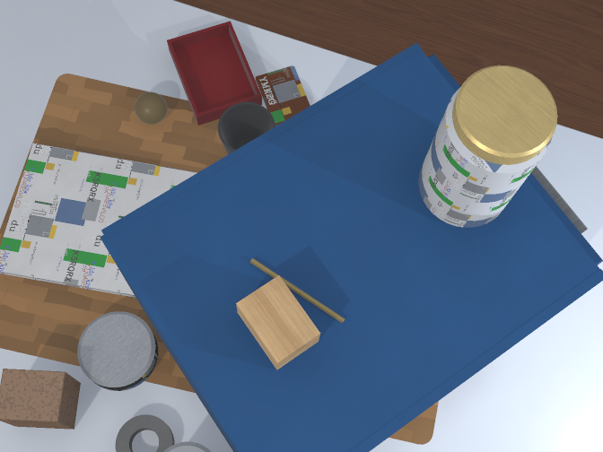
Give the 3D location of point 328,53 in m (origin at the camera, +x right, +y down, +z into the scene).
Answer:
(0.036, -0.228, 1.105)

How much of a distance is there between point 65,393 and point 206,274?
1.164 feet

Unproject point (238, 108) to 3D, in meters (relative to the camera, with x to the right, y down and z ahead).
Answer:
(-0.075, -0.139, 0.994)

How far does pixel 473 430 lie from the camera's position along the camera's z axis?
37.38 inches

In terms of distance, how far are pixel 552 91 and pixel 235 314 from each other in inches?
68.11

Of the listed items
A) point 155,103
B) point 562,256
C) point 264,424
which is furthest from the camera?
point 155,103

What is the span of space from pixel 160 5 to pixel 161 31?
40 millimetres

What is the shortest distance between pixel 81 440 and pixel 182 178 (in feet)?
1.07

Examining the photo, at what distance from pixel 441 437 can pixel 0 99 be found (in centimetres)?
67.8

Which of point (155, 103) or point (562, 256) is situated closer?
point (562, 256)

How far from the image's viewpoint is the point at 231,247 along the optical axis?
619 mm

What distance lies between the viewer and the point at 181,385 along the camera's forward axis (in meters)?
0.95

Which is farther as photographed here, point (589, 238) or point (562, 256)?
point (589, 238)

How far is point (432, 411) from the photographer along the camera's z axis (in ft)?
3.13

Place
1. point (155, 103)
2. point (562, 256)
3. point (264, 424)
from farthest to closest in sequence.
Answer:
point (155, 103) > point (562, 256) > point (264, 424)

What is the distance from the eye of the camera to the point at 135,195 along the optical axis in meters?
1.02

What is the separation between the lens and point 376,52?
2153mm

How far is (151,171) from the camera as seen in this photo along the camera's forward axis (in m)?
1.03

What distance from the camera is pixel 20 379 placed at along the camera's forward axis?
0.88 metres

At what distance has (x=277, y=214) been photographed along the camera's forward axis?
62.9 centimetres

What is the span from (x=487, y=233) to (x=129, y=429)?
0.49 m

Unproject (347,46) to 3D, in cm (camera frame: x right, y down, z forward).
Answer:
(11.9, -46.4, 215.6)
